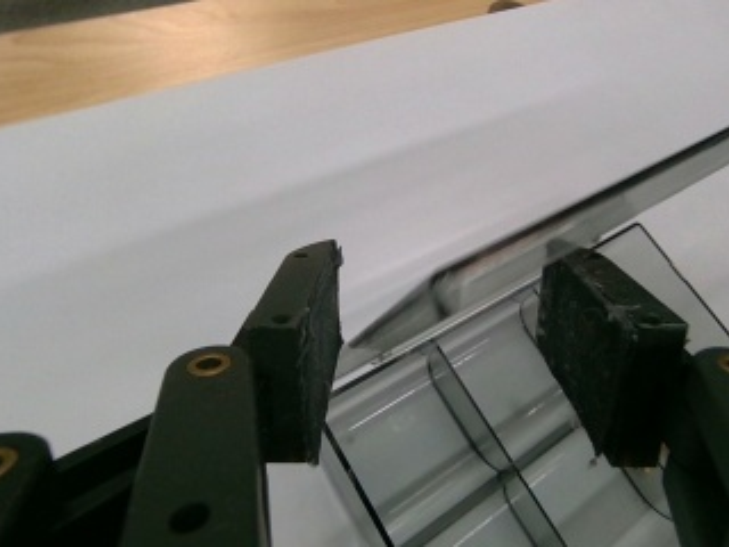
How far is the point at x=422, y=60 to the point at x=490, y=110 in cm? Roughly is fine. Just the number. Answer: 6
Now find how far the point at x=488, y=454 is from the point at x=33, y=329. In cm, please. Roughly is fine. Just the number. Answer: 20
Less than 49 cm from the camera: is that where the point at x=490, y=110 is? Answer: yes
what depth is the point at x=422, y=60 at
In cm, please. Roughly is fine. Just the number. Answer: 33
